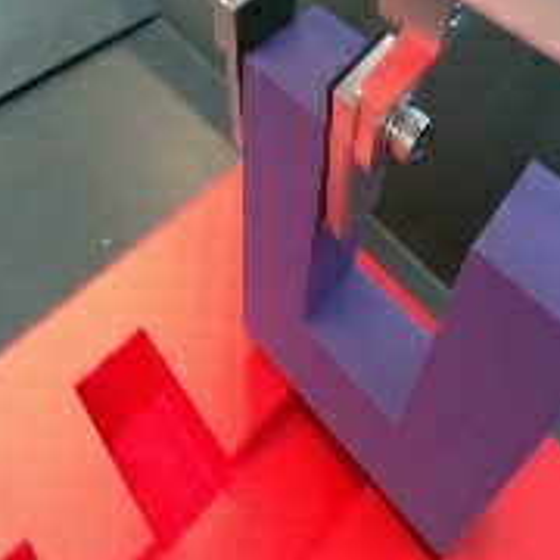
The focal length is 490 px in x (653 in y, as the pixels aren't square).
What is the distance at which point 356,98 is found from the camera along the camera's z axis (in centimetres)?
11.0

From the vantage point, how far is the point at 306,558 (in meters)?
0.18

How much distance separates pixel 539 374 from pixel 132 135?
12.51 inches

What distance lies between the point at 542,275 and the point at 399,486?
86 mm

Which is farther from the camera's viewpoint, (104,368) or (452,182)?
(452,182)

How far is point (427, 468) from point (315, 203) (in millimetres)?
71

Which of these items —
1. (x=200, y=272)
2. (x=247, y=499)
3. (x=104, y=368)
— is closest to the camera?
(x=247, y=499)

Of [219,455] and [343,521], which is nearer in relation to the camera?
[343,521]

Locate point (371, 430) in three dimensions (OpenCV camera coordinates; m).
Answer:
(0.031, 0.039, 0.167)

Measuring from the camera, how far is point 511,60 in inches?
9.27

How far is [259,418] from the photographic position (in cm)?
19.6

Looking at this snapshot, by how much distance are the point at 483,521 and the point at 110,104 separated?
0.33 meters

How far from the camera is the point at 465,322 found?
0.11 meters

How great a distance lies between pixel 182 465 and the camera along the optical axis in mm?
233

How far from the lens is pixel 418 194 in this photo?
291mm

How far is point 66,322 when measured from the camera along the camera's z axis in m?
0.22

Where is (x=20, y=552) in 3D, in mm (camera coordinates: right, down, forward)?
(-94, 74, 175)

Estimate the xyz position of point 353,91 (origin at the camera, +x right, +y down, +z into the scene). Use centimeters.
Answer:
(1.7, -3.3, 11.1)

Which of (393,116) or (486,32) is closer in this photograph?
(393,116)

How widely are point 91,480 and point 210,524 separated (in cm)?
4.6

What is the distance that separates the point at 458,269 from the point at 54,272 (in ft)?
0.80

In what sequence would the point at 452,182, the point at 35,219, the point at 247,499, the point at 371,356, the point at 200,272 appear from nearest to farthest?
1. the point at 371,356
2. the point at 247,499
3. the point at 200,272
4. the point at 452,182
5. the point at 35,219

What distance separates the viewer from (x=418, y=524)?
0.552 feet
